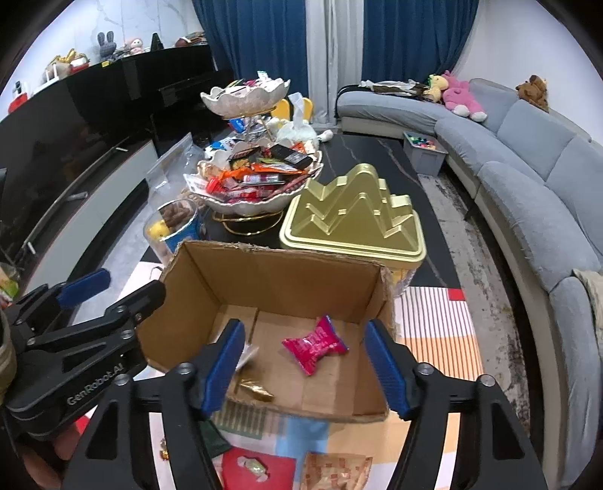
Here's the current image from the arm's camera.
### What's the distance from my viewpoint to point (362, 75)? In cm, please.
177.7 centimetres

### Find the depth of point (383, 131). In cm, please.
149.8 centimetres

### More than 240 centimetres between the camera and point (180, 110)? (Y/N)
N

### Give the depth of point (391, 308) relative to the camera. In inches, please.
7.5 inches

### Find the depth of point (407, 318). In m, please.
0.341 metres

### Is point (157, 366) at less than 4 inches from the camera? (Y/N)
N

